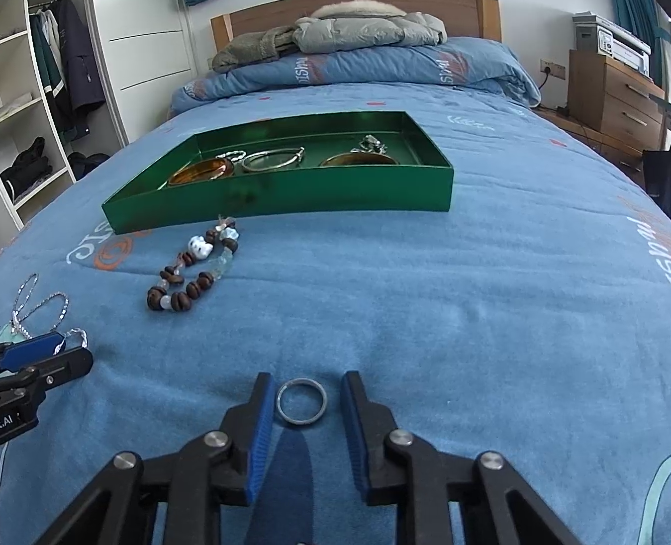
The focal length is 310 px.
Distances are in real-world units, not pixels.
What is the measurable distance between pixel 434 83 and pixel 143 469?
127.4cm

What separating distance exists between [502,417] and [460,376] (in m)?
0.026

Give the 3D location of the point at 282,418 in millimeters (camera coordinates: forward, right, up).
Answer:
(105, -19, -55)

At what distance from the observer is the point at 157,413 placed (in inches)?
4.23

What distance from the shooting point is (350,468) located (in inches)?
3.52

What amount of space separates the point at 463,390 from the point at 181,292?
0.149 metres

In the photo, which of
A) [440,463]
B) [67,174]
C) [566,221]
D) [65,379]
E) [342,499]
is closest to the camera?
[440,463]

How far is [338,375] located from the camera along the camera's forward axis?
119 millimetres

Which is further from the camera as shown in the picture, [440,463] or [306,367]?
[306,367]

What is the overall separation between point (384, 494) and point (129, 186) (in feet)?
1.090

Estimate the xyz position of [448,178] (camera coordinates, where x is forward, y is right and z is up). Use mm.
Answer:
(197, 80, 66)

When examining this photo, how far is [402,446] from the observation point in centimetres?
6.8

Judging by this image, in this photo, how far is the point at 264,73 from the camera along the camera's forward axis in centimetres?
103.5

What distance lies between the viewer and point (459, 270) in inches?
6.39

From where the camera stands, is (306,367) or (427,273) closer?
(306,367)

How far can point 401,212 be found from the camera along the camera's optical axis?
0.212 m

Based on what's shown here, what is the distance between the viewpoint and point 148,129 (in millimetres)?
1259
